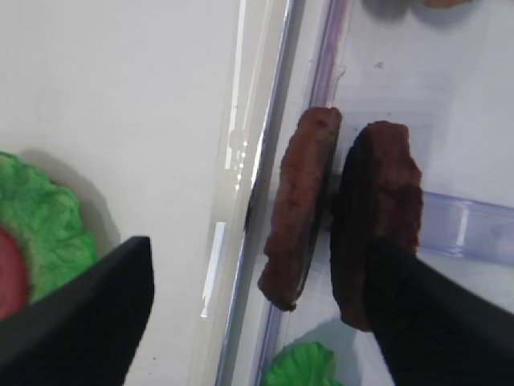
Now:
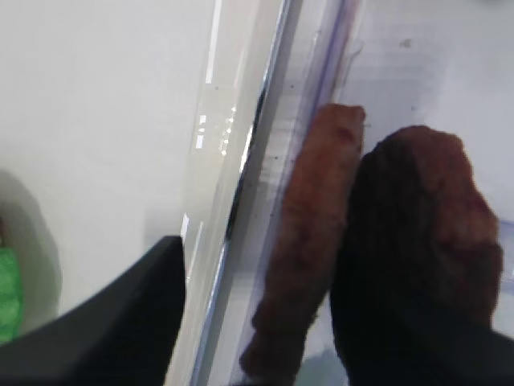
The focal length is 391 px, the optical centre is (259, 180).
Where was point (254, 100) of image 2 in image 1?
[265, 114]
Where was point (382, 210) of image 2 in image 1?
[356, 180]
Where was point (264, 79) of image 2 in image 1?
[272, 97]
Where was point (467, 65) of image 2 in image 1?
[428, 79]
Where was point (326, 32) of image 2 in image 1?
[317, 61]
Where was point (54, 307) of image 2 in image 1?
hidden
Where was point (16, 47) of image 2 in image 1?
[92, 84]
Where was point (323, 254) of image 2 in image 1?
[306, 197]
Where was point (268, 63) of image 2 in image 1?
[274, 85]
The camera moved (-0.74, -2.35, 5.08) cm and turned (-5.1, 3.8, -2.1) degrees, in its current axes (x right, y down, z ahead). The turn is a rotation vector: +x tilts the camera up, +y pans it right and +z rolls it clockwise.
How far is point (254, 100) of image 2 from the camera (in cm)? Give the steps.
Match in image 1: (265, 114)
Lens distortion: small
Without the rotation = (265, 114) rotated by (5.1, -3.8, 2.1) degrees = (242, 77)
Disparity in y = 77 - 100 = -23 px
Pixels from centre = 77 - 180 = -103 px
Depth = (focal length · move down - pixels from centre · move ahead) / disparity = (391 · (-2.35) - (-103) · 5.08) / (-23) = (-918.85 - (-523.24)) / (-23) = -395.61 / (-23) = 17.2 cm
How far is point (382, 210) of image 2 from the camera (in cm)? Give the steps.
Match in image 1: (356, 180)
Lens distortion: small
Without the rotation = (356, 180) rotated by (5.1, -3.8, 2.1) degrees = (330, 148)
Disparity in y = 148 - 210 = -62 px
Pixels from centre = 148 - 180 = -32 px
Depth = (focal length · move down - pixels from centre · move ahead) / disparity = (391 · (-2.35) - (-32) · 5.08) / (-62) = (-918.85 - (-162.56)) / (-62) = -756.29 / (-62) = 12.2 cm
